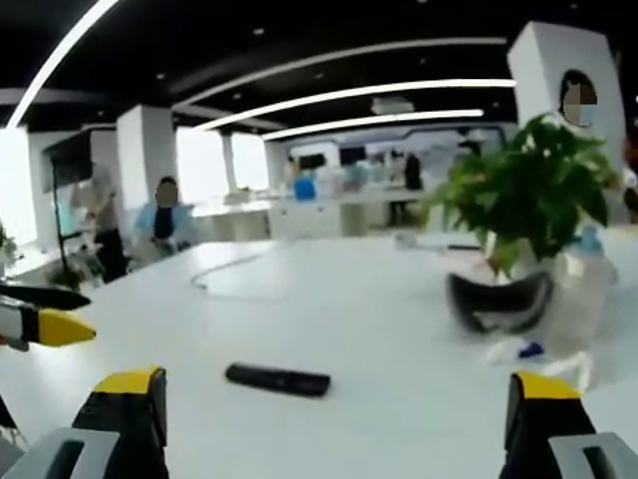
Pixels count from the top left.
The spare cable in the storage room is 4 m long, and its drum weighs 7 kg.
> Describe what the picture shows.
A gripper with yellow-tipped fingers faces a white table holding a slim black object, a leafy green plant and other items, with people and desks in a bright office behind.
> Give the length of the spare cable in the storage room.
The spare cable is 4 m long.
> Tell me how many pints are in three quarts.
Six pints
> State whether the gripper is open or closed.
Open
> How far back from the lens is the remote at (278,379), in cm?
36cm
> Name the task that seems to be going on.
Probably picking up an object from the table
